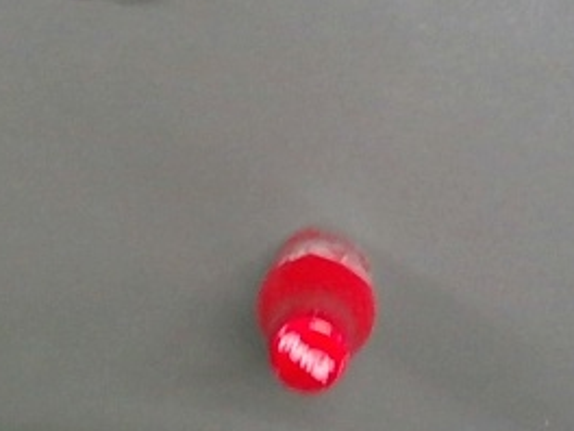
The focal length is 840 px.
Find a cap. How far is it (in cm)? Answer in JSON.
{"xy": [309, 353], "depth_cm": 28.0}
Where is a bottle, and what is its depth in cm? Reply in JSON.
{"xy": [318, 290], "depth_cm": 31.0}
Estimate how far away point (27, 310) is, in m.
0.473
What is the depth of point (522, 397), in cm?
47.7
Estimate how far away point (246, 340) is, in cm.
47.4
